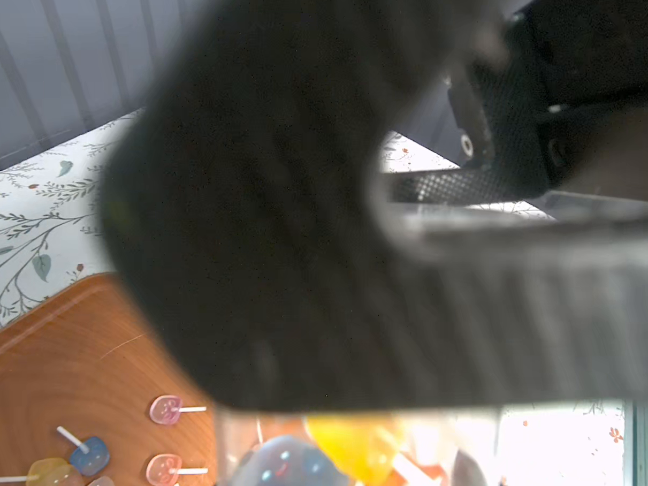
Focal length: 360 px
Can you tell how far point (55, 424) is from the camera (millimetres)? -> 278 millimetres
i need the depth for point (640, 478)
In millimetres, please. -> 315 millimetres
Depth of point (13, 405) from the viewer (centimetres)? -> 28.3 centimetres
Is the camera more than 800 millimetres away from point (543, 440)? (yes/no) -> No
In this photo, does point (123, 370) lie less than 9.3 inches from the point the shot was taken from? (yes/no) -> No
